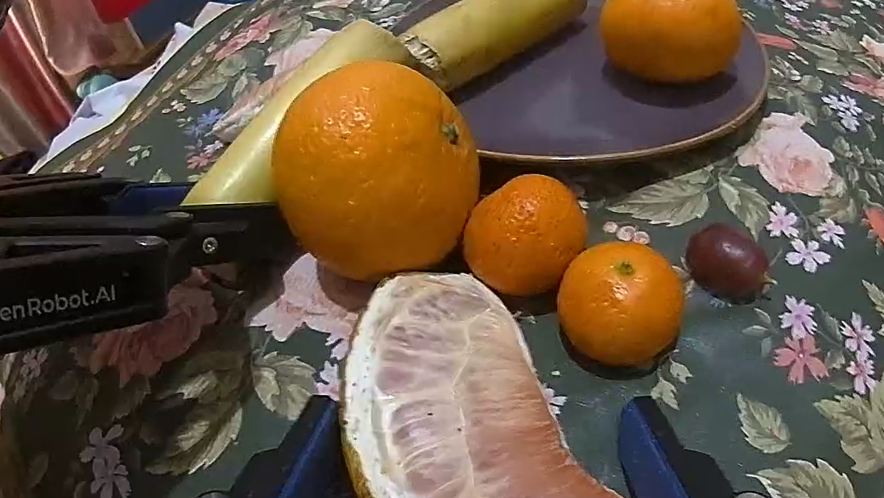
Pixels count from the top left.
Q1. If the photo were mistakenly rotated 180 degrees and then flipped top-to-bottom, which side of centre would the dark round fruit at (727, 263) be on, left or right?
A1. Left

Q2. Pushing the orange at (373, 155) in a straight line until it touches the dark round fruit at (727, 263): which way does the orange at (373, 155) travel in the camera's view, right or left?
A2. Right

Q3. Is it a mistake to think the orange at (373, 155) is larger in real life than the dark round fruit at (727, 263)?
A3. No

